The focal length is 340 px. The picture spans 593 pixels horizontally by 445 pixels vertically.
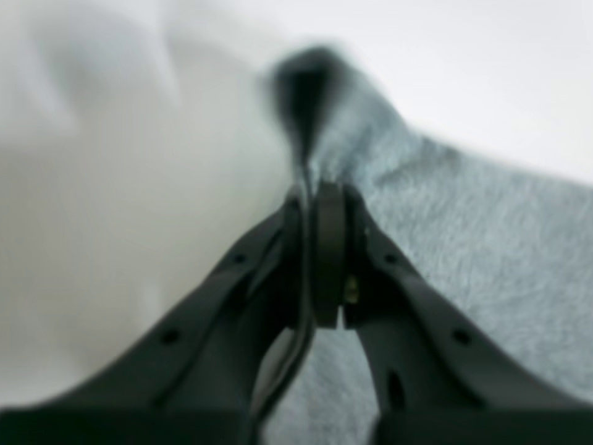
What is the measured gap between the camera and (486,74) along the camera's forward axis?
0.620 ft

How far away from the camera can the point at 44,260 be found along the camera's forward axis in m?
0.11

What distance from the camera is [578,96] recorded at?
214mm

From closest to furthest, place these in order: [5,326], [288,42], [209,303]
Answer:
[209,303] → [5,326] → [288,42]

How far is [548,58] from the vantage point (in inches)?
8.23

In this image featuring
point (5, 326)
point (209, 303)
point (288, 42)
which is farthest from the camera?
point (288, 42)

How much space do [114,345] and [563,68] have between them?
0.976 feet

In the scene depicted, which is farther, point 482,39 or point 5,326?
point 482,39

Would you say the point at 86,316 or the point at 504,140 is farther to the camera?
the point at 504,140

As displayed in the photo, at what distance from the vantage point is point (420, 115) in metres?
0.17

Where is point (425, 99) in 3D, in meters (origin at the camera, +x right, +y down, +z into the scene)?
(0.068, -0.065, 0.172)

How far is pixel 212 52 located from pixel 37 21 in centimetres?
5.6

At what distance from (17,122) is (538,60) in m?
0.27

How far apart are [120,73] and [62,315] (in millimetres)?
84

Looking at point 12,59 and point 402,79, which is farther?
point 402,79

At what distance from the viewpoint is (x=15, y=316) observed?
0.356ft

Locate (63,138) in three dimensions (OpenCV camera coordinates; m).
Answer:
(-0.077, -0.028, 0.116)

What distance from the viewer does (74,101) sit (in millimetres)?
118

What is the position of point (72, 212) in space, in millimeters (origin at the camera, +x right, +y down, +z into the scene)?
(-73, -3, 115)

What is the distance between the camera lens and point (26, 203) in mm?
112

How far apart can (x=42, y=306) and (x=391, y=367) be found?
108 millimetres

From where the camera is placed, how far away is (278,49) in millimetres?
146
